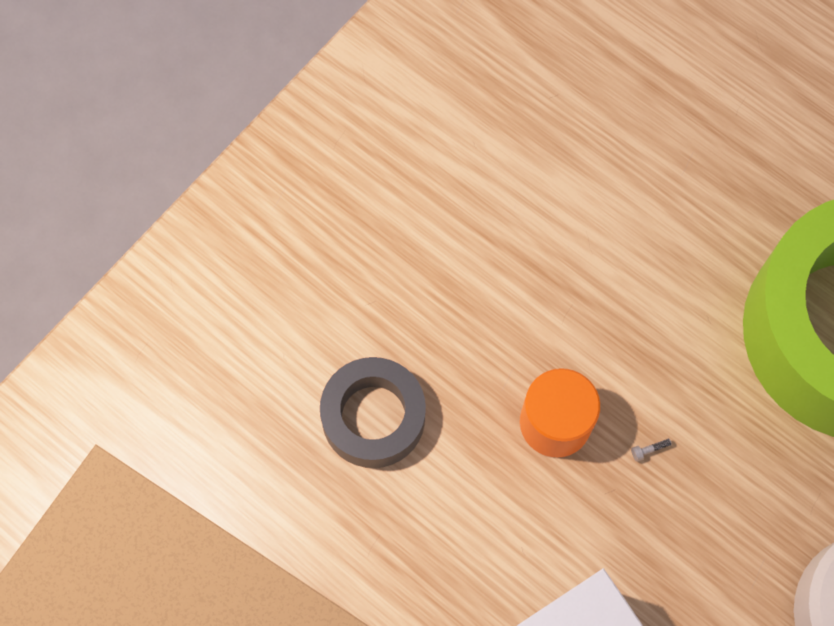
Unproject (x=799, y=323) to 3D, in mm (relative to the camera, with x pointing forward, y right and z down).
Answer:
(678, 184, 5)

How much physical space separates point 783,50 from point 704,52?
0.044 m

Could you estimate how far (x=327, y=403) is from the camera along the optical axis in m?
0.693

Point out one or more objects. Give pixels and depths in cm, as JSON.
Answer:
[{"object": "bolt", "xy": [649, 449], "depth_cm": 70.0}]

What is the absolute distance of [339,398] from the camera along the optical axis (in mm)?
694

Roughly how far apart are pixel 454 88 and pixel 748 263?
0.185 meters

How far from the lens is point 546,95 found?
0.770 m

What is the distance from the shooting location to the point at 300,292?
732mm

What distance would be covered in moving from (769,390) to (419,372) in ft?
0.584

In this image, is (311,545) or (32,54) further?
(32,54)

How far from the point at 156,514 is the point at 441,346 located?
0.167m

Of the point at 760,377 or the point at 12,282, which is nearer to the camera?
the point at 760,377

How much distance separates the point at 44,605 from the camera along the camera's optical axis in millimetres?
651

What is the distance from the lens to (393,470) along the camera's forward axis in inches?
27.63

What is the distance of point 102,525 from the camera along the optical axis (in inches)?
26.13

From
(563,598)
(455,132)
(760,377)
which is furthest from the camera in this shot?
(455,132)

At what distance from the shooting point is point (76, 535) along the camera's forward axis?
2.172 feet

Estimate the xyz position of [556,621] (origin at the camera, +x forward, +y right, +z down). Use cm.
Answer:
(62.6, 6.2, 13.7)
